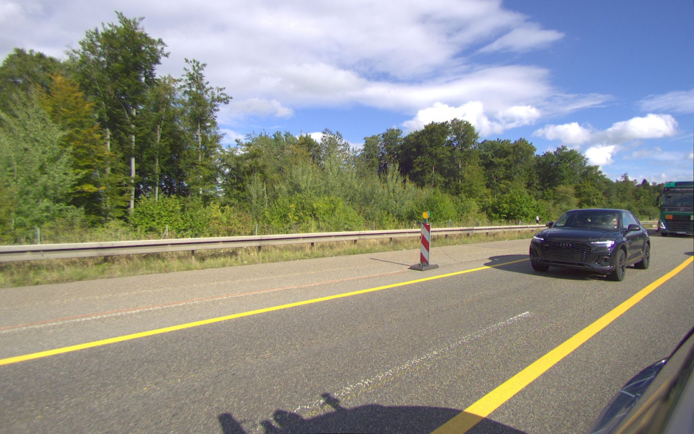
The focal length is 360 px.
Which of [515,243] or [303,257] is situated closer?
[303,257]

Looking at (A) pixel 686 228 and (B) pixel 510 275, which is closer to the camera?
(B) pixel 510 275

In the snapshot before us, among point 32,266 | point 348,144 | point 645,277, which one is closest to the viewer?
point 32,266

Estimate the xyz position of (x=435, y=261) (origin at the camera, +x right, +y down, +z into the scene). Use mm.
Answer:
(2601, 1303, 10021)

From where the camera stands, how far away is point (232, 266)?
9346 millimetres

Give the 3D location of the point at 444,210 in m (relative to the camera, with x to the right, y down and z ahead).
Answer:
(8.05, -0.18, 28.35)

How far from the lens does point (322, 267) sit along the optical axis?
362 inches

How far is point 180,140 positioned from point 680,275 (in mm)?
69712

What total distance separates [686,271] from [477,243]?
779 cm

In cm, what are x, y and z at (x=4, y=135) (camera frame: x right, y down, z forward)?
(-1754, -389, 1862)

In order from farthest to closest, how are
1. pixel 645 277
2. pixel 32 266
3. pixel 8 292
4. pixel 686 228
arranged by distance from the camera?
1. pixel 686 228
2. pixel 645 277
3. pixel 32 266
4. pixel 8 292

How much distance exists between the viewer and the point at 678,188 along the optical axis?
2479cm

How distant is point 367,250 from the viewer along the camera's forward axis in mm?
12930

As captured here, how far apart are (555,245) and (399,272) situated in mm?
3754

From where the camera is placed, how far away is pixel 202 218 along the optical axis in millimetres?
21164

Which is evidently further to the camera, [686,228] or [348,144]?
[348,144]

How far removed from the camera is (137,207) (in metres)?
19.6

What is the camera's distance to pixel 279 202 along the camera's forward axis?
27890 millimetres

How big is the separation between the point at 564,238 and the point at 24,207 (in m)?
24.4

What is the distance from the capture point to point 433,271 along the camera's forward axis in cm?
901

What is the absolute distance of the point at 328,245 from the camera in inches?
504

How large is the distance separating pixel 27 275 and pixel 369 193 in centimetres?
2866

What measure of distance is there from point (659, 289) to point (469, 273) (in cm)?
353
